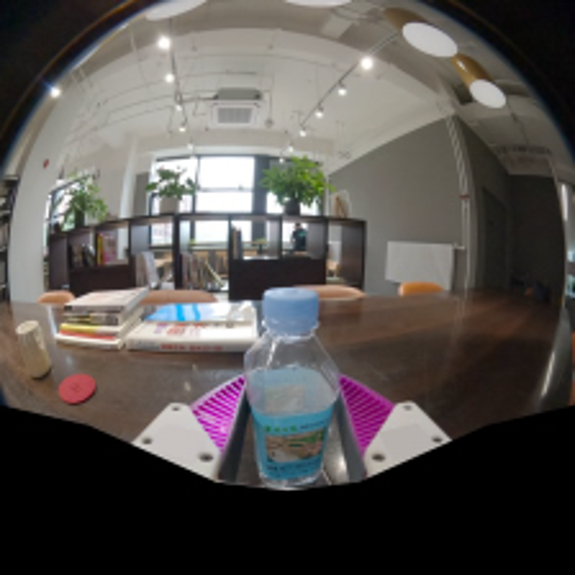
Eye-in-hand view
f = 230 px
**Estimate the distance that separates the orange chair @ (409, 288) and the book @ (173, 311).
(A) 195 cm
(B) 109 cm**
B

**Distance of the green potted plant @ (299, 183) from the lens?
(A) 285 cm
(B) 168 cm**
B

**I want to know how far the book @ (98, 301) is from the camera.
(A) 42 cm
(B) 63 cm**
A

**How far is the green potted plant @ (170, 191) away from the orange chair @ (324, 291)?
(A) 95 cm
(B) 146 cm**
B

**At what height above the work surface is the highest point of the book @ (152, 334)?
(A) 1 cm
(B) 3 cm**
B

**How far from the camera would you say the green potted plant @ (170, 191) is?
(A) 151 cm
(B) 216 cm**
A

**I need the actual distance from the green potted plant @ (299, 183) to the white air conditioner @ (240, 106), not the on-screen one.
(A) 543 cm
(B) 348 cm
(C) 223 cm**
C

